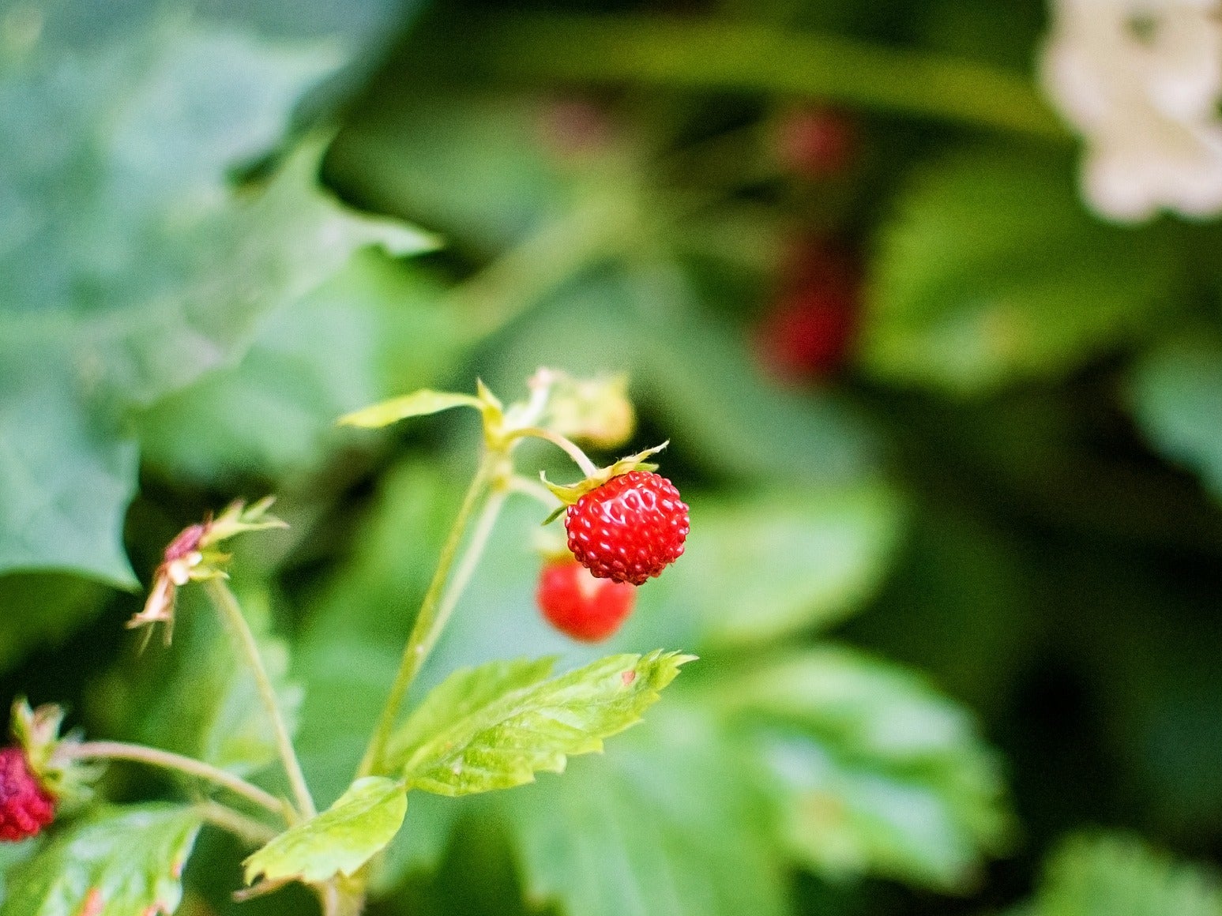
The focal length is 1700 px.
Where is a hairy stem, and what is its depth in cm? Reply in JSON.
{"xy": [426, 617], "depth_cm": 14.4}
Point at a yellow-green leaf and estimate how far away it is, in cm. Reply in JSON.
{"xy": [527, 720], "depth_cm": 13.9}
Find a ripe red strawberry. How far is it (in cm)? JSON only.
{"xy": [629, 527], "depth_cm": 13.4}
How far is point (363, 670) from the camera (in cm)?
20.7
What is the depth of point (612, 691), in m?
0.138
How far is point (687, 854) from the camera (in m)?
0.204
